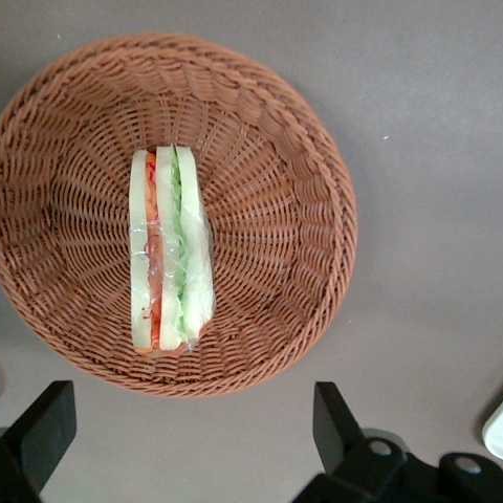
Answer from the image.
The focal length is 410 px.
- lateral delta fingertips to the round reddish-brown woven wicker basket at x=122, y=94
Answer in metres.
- 0.067 metres left
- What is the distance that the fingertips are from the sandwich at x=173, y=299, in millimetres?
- 108 millimetres
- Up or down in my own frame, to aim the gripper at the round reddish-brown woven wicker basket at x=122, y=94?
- up
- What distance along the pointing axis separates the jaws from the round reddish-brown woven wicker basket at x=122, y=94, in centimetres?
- 16.9 centimetres
